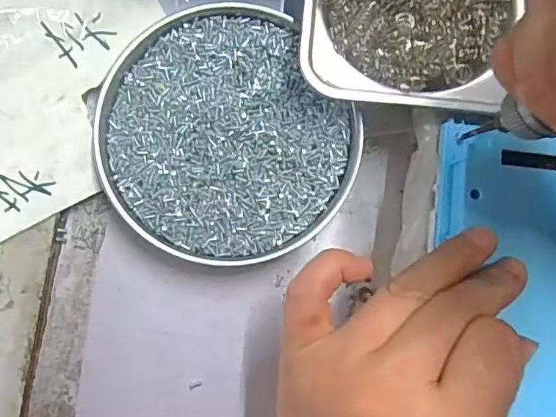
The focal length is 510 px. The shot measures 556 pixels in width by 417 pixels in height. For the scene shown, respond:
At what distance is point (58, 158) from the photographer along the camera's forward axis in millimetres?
270

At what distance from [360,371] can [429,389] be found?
2.3cm

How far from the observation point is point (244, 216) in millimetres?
275

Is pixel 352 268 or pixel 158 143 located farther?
pixel 158 143

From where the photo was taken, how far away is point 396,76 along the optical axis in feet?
0.831

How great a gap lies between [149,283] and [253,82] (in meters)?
0.123

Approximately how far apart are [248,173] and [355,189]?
61 millimetres

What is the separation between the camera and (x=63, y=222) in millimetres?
278

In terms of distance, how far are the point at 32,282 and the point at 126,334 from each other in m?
0.057

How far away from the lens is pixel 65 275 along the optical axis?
0.275 metres

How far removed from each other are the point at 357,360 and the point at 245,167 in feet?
0.417

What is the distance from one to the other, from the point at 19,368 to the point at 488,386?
8.75 inches

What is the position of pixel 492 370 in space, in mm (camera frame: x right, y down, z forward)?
(71, 53, 178)

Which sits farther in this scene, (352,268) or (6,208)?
(6,208)

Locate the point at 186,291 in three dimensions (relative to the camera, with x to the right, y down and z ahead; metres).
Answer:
(-0.049, 0.045, 0.276)

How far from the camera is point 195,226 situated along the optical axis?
26.8 centimetres

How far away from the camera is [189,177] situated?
27.3cm

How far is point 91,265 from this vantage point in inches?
10.92

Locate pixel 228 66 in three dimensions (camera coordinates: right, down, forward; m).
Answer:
(-0.028, -0.079, 0.277)

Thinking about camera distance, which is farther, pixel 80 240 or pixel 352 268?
pixel 80 240

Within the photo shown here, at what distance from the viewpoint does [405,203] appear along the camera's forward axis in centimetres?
25.7
